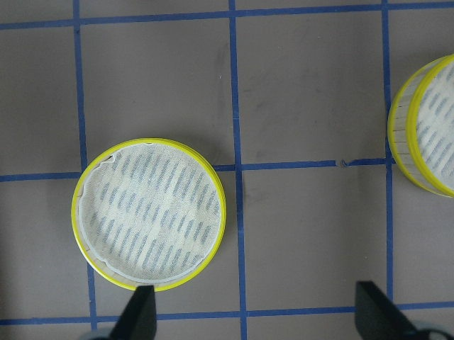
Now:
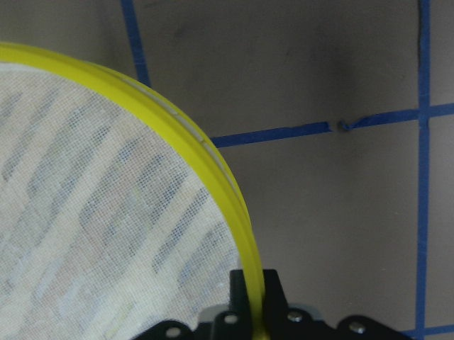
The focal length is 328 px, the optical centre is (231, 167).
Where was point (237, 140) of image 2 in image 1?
[283, 166]
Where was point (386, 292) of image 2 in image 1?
[368, 274]
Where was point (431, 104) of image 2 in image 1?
[392, 156]
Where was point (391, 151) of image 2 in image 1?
[370, 181]
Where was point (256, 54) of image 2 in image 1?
[298, 120]
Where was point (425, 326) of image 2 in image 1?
[394, 303]
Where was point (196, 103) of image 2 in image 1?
[263, 143]
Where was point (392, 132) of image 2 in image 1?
[371, 170]
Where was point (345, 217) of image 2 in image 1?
[343, 219]
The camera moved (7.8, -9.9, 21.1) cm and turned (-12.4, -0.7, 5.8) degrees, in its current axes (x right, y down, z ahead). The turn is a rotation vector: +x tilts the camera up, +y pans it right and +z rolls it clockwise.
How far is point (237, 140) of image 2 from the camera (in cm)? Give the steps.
Match in image 1: (283, 166)
Lens distortion: small
With the camera's turn undone = (283, 166) rotated by (12.4, 0.7, -5.8) degrees = (285, 88)
Shift in y = 88 - 140 = -52 px
Pixels from centre = 88 - 167 = -79 px
Depth = (focal length * move down - pixels from centre * move ahead) / shift = (328 * (-9.9) - (-79) * 21.1) / (-52) = (-3247.2 - (-1666.9)) / (-52) = -1580.3 / (-52) = 30.4 cm
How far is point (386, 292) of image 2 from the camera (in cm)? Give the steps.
Match in image 1: (368, 274)
Lens distortion: small
With the camera's turn undone = (368, 274) rotated by (12.4, 0.7, -5.8) degrees = (373, 186)
Shift in y = 186 - 292 = -106 px
Pixels from centre = 186 - 167 = 19 px
Depth = (focal length * move down - pixels from centre * move ahead) / shift = (328 * (-9.9) - 19 * 21.1) / (-106) = (-3247.2 - 400.9) / (-106) = -3648.1 / (-106) = 34.4 cm
